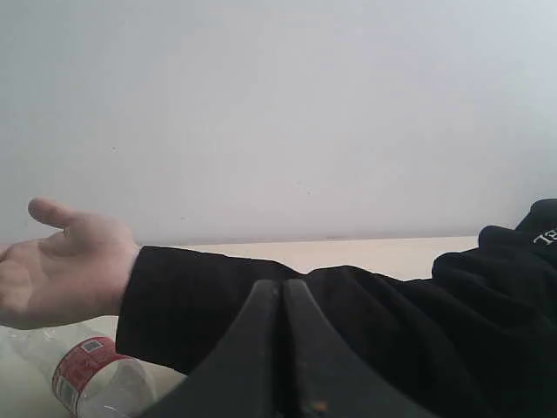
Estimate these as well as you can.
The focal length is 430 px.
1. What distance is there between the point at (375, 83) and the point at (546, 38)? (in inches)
roughly 10.2 in
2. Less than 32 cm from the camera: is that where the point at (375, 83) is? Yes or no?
no
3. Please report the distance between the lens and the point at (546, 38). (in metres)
Around 0.643 m.
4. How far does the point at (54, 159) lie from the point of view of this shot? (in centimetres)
It's about 67.3 cm away.
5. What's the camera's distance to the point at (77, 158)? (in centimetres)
67.5 cm from the camera.
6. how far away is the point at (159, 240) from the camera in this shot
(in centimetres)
Estimated at 73.9 cm.
